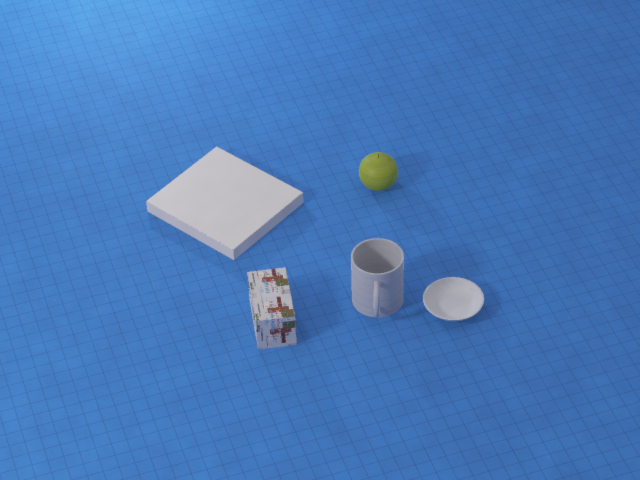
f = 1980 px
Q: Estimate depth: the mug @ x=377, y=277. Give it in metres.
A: 3.35
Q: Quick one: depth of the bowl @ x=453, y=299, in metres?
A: 3.44
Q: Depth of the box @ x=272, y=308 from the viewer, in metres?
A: 3.34
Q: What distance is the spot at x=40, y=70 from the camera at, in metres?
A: 3.95
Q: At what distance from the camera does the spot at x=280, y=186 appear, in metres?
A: 3.64
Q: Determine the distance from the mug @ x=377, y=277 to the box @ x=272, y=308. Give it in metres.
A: 0.19
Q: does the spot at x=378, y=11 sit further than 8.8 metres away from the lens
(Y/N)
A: N
